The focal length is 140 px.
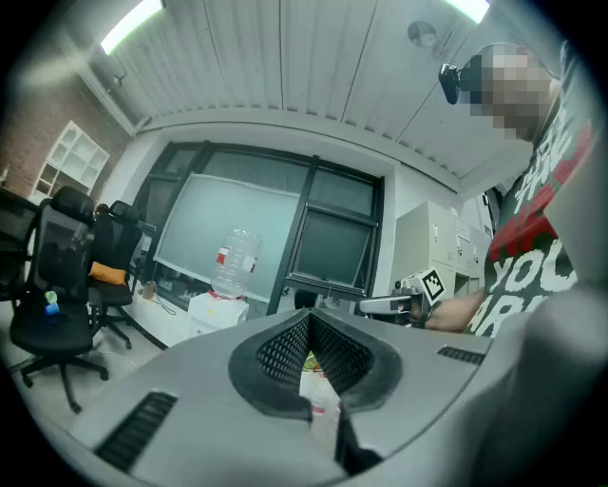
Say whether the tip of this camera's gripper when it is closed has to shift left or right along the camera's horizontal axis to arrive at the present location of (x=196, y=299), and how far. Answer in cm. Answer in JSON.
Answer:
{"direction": "left", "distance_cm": 62.6}

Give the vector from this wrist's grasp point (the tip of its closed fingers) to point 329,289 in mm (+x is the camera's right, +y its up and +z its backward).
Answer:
(215, -416, -1224)

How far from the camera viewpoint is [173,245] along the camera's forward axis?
1394 millimetres

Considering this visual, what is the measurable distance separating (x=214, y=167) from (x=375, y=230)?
2.288 metres

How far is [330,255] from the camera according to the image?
1580 millimetres

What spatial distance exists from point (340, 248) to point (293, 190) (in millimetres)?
885

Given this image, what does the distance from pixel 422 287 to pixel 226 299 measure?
940 millimetres

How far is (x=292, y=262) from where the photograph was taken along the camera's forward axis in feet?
4.517

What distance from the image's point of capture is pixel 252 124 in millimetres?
1431

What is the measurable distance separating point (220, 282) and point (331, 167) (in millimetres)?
1742

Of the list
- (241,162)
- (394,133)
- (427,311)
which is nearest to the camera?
(427,311)

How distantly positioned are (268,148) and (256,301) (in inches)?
75.12

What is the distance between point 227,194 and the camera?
5.167 ft

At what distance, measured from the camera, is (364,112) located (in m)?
1.178

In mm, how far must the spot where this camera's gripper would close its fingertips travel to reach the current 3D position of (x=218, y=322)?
820

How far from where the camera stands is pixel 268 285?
1.386 meters

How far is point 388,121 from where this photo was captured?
1.170 m

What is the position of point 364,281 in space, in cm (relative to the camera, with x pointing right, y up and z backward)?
(61.3, -42.2, -142.2)

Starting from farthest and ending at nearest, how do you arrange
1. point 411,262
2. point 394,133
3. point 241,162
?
1. point 241,162
2. point 394,133
3. point 411,262

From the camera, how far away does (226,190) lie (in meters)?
1.585

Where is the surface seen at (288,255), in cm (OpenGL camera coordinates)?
(-16.9, -13.9, -136.6)

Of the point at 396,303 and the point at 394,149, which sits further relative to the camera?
the point at 394,149

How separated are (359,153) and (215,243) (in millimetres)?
1918

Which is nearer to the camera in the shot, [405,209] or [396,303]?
[396,303]

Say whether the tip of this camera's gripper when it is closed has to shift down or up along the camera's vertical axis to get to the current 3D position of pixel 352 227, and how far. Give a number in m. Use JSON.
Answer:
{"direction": "up", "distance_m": 0.207}

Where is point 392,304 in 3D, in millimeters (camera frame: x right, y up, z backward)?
(162, -120, -232)
